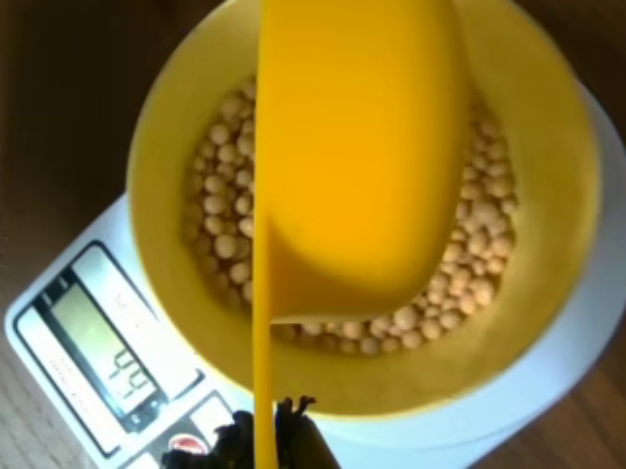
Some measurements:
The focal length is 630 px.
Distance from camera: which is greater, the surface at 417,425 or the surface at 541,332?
the surface at 417,425
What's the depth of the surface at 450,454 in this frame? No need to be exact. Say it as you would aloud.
eight inches
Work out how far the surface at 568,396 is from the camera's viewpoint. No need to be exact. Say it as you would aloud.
nine inches
